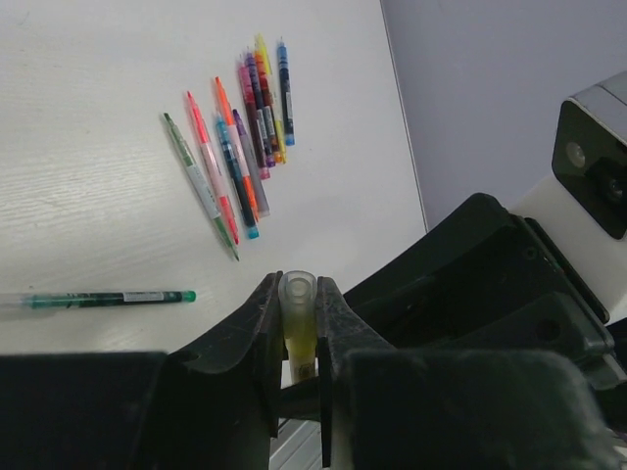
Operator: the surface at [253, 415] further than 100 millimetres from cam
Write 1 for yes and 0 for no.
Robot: 0
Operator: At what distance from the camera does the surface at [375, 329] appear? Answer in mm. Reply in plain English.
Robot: The surface at [375, 329] has a depth from the camera of 171 millimetres.
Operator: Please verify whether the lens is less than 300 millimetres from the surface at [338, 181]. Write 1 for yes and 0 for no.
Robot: 0
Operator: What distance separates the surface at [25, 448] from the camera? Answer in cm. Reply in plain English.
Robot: Relative to the camera, the surface at [25, 448] sits at a depth of 2.9 centimetres.
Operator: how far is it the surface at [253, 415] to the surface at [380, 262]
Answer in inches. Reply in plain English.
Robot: distance from the surface at [253, 415] to the surface at [380, 262] is roughly 19.7 inches
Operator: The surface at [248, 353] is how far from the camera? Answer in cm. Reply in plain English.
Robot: The surface at [248, 353] sits 7.5 centimetres from the camera.
